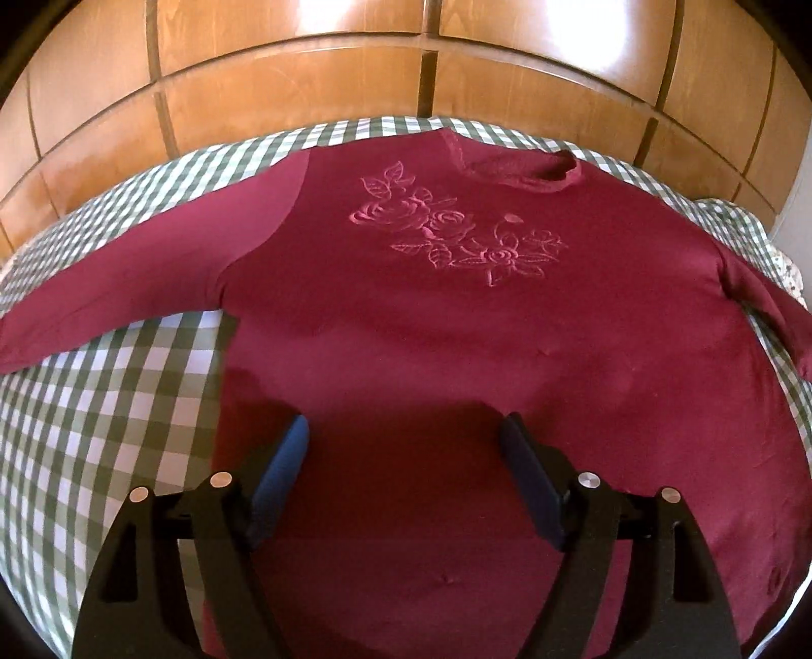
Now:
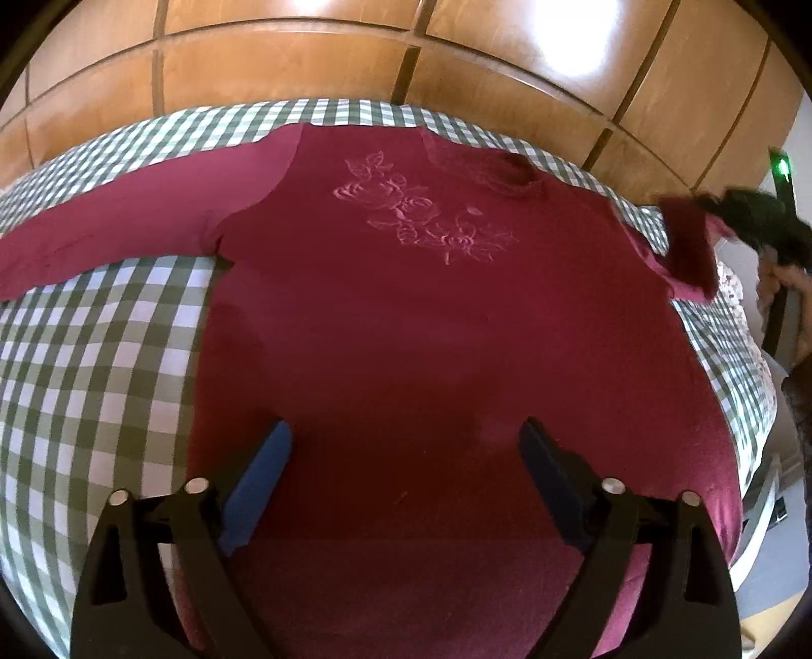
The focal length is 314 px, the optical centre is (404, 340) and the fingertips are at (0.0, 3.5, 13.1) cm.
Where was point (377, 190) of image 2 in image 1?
[399, 209]
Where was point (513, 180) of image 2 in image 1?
[552, 175]
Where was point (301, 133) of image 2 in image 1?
[309, 156]
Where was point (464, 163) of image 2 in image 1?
[496, 165]
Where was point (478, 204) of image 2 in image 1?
[516, 209]
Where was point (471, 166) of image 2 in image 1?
[504, 166]
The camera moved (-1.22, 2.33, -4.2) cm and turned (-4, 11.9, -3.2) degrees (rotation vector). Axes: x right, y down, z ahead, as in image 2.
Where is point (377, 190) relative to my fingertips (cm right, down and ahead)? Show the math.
In image 1: (399, 209)
Lens distortion: too large to triangulate
Estimated depth ~ 20.5 cm
Right of the camera ~ -1.9 cm
Down from the camera ~ -10.7 cm
Offset = (right, down, depth) - fingertips = (-1.9, -10.7, 20.5) - (0.0, 3.5, 13.1) = (-1.9, -14.2, 7.4) cm
Between the fingers? no
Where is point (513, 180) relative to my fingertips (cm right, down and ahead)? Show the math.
In image 1: (552, 175)
Lens distortion: too large to triangulate
Estimated depth ~ 26.8 cm
Right of the camera ~ 10.9 cm
Down from the camera ~ -15.9 cm
Offset = (right, down, depth) - fingertips = (10.9, -15.9, 26.8) - (0.0, 3.5, 13.1) = (10.9, -19.4, 13.7) cm
Between the fingers? no
